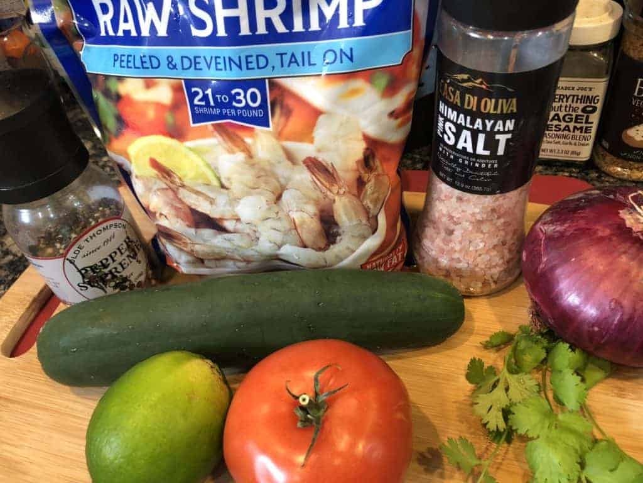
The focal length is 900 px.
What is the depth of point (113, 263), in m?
0.458
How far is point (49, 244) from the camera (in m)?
0.442
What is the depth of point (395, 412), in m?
0.376
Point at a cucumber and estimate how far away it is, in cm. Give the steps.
Pixel: (246, 321)
Edge pixels: (37, 344), (461, 299)
Apparent size = √((461 − 37)² + (344 − 299)²) = 426 px
Actual size ≈ 20.5 cm
Depth = focal length × actual size ÷ apparent size = 900 × 20.5 ÷ 426 = 43.3 cm
